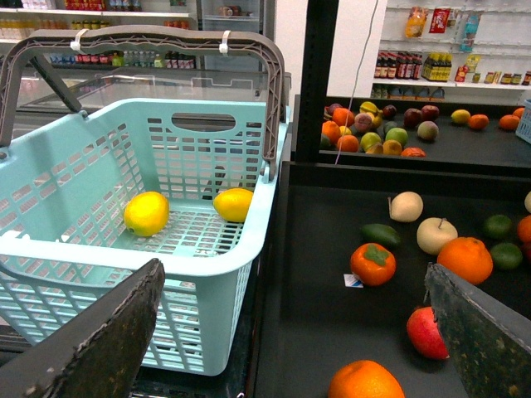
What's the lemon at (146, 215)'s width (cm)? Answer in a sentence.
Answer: The width across the lemon at (146, 215) works out to 7 centimetres.
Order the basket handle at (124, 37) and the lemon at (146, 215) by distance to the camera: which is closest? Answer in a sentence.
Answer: Between the basket handle at (124, 37) and the lemon at (146, 215), the one more in the foreground is the basket handle.
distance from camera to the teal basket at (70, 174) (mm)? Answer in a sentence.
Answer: The teal basket at (70, 174) lies at roughly 412 millimetres from the camera.
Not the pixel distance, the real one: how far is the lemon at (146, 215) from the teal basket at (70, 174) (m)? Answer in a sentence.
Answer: The distance separating the lemon at (146, 215) and the teal basket at (70, 174) is roughly 0.12 metres.
